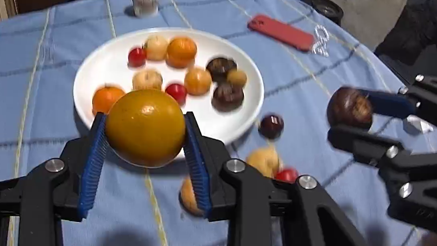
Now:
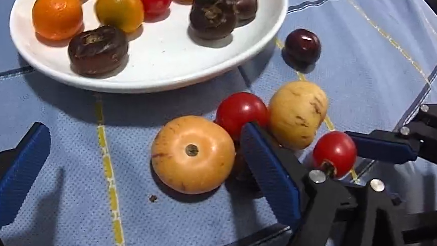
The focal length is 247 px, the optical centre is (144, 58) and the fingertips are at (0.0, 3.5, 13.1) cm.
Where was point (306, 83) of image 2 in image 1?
[267, 151]
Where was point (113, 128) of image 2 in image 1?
[154, 177]
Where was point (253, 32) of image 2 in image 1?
[240, 116]
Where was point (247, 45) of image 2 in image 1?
[237, 126]
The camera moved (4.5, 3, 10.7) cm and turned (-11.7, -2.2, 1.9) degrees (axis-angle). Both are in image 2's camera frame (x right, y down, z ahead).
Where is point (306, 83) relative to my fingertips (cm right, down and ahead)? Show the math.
In image 1: (267, 151)
Lens distortion: too large to triangulate
Depth by eye ~ 12.0 cm
Right of the camera ~ 9.4 cm
Down from the camera ~ 1.4 cm
From the fingertips = (right, down, depth) - fingertips = (9.4, 1.4, 12.0) - (0.0, 3.5, 13.1) = (9.4, -2.1, -1.1) cm
Between the fingers? no
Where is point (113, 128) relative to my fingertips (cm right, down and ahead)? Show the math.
In image 1: (154, 177)
Lens distortion: too large to triangulate
Depth by eye ~ 15.6 cm
Right of the camera = (x - centre x) * depth / focal length = (113 - 144) * 15.6 / 247 = -2.0 cm
Down from the camera = (y - centre y) * depth / focal length = (128 - 58) * 15.6 / 247 = 4.4 cm
From the fingertips = (right, down, depth) - fingertips = (-2.0, 4.4, 15.6) - (0.0, 3.5, 13.1) = (-2.0, 0.9, 2.5) cm
Between the fingers? no
